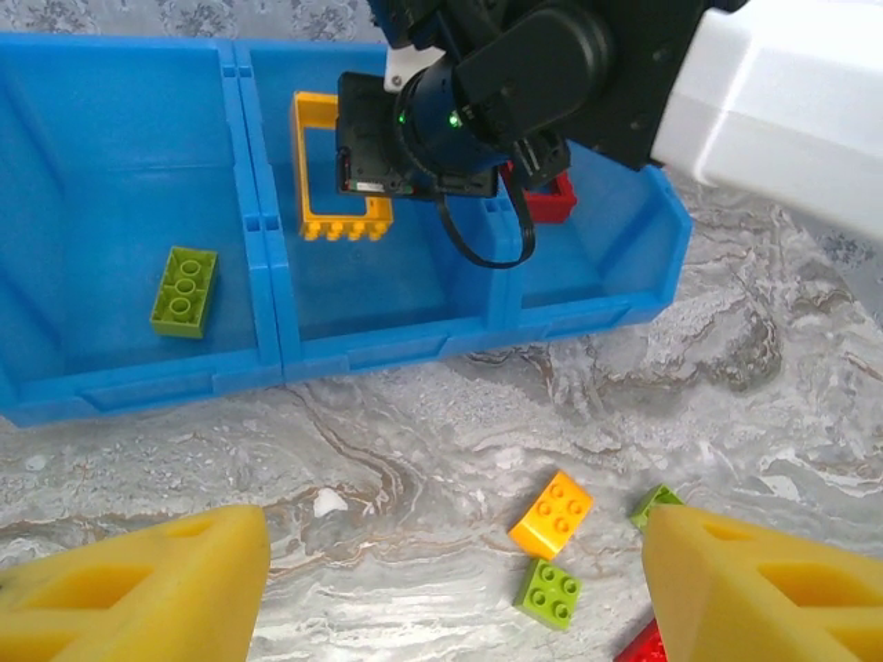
**what's the side-to-side gap from the fingers to the orange lego at (551, 515)
Give it in m. A rough figure will do.**
Approximately 0.07 metres to the right.

**The lime green lego at (184, 291): left or right of the hand?**
Left, as far as I can tell.

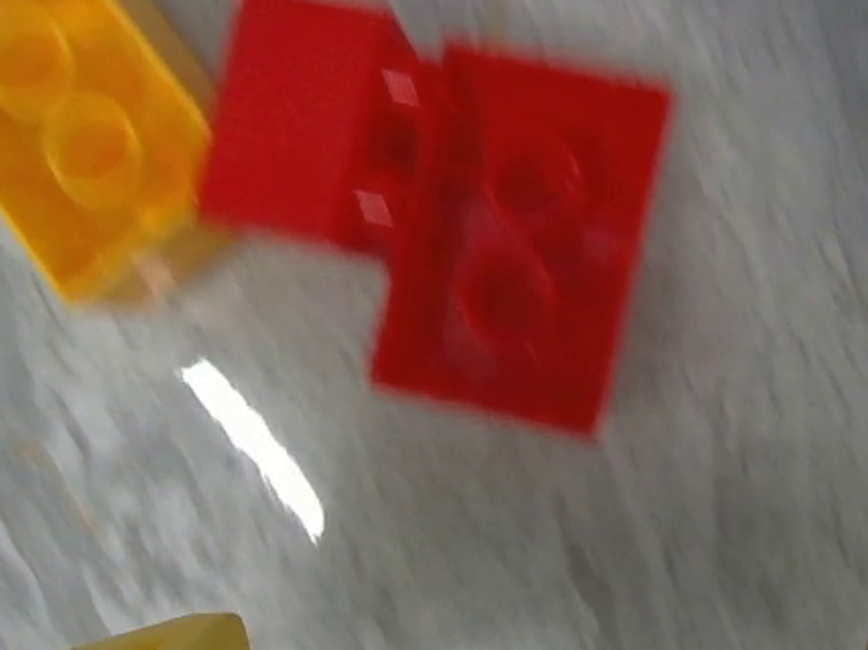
**what's the side-to-side gap from the fingers to the yellow-orange lego at (70, 98)
Give it in m. A rough figure will do.**
Approximately 0.07 metres to the left.

